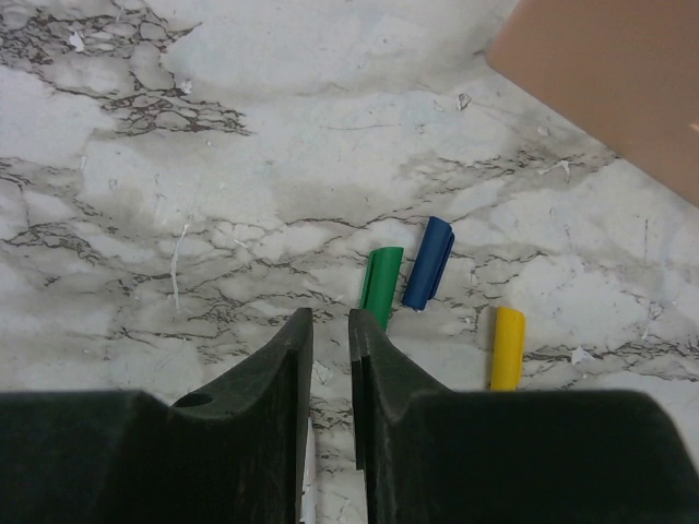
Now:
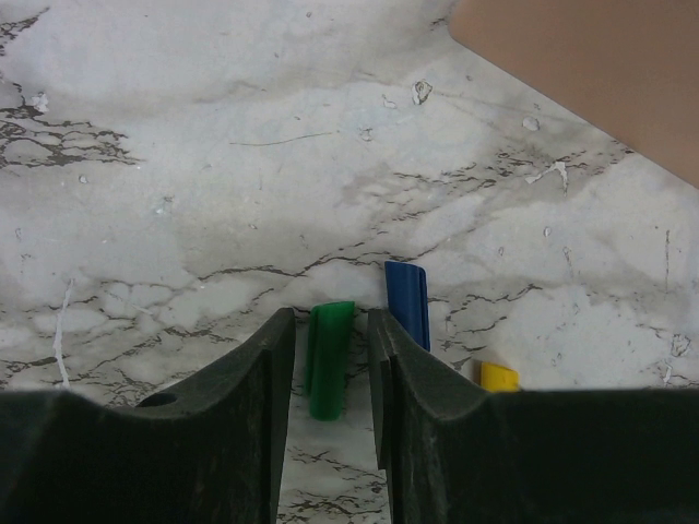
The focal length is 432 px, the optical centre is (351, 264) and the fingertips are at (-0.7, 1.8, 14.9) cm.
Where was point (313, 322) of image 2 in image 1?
[370, 262]
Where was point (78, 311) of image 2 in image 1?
[192, 240]
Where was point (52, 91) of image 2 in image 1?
[196, 79]
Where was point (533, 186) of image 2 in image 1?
[543, 176]
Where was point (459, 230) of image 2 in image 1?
[485, 205]
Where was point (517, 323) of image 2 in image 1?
[526, 280]
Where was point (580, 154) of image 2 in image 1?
[580, 156]
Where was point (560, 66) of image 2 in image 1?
[566, 87]
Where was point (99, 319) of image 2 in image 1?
[207, 248]
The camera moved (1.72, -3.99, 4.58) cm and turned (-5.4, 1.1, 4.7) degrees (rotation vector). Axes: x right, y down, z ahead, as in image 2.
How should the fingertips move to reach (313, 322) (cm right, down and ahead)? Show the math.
Match in image 1: (370, 262)
Lens distortion: small
Without the rotation = (370, 262) rotated by (5.4, -1.1, -4.7) degrees = (360, 220)
Disparity in y = 220 - 322 = -102 px
Pixels from centre = 220 - 264 = -44 px
Depth = (focal length × move down - pixels from centre × move ahead) / disparity = (432 × (-3.99) - (-44) × 4.58) / (-102) = (-1723.68 - (-201.52)) / (-102) = -1522.16 / (-102) = 14.9 cm
Right of the camera = (x - centre x) × depth / focal length = (313 - 351) × 14.9 / 432 = -1.3 cm
Down from the camera = (y - centre y) × depth / focal length = (322 - 264) × 14.9 / 432 = 2.0 cm
Offset = (right, down, depth) - fingertips = (-1.3, 2.0, 14.9) - (-0.7, 1.8, 14.9) = (-0.6, 0.2, 0.0) cm
Between the fingers? yes
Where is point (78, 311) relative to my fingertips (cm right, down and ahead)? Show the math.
Match in image 1: (192, 240)
Lens distortion: small
Without the rotation = (192, 240) rotated by (5.4, -1.1, -4.7) degrees = (178, 212)
Disparity in x = 178 - 78 = 100 px
Pixels from centre = 178 - 351 = -173 px
Depth = (focal length × move right - pixels from centre × move ahead) / disparity = (432 × 1.72 - (-173) × 4.58) / 100 = (743.04 - (-792.34)) / 100 = 1535.38 / 100 = 15.4 cm
Right of the camera ≈ -9.9 cm
Down from the camera ≈ 1.7 cm
Offset = (right, down, depth) - fingertips = (-9.9, 1.7, 15.4) - (-0.7, 1.8, 14.9) = (-9.2, -0.1, 0.5) cm
Between the fingers? no
